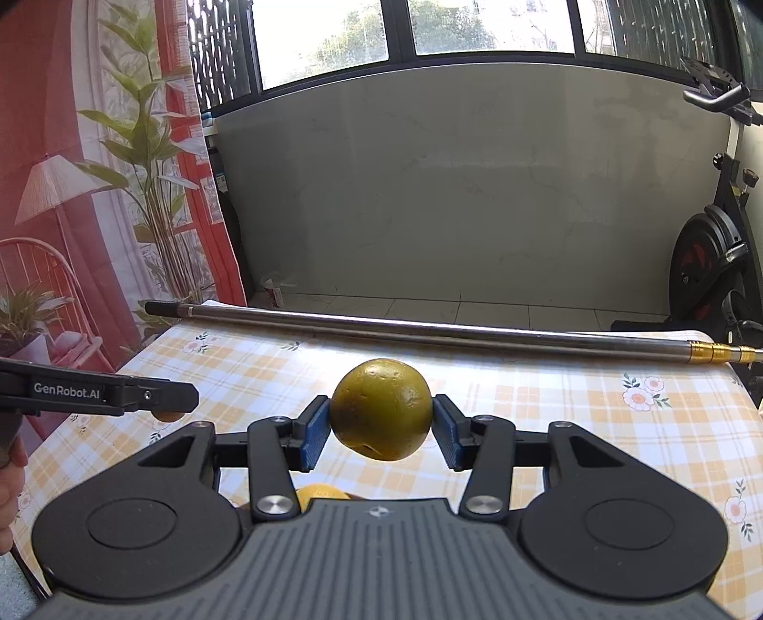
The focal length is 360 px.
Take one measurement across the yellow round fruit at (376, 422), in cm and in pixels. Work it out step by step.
True size ≈ 3.8 cm
Edges: (363, 455), (401, 362)
Size in the image = √((401 − 363)² + (455 − 362)²) = 100 px
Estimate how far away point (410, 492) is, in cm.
27.3
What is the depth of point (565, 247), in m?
1.229
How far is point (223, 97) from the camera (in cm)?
155.9
